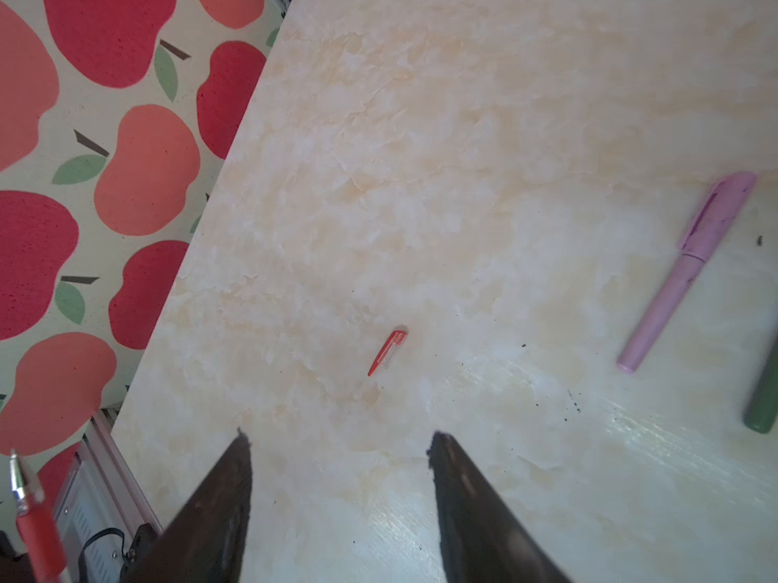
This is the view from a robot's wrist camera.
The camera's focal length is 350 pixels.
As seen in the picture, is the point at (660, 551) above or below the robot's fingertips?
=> In the picture, the point at (660, 551) is below the robot's fingertips.
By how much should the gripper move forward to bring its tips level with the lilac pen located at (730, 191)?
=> Still 15.0 centimeters.
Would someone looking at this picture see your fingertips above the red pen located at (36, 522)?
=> Yes.
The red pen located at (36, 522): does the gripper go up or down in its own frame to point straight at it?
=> Go down.
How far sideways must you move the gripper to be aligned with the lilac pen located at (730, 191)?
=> 24.8 centimeters right, more or less.
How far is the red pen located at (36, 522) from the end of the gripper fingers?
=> Distance is 14.3 centimeters.
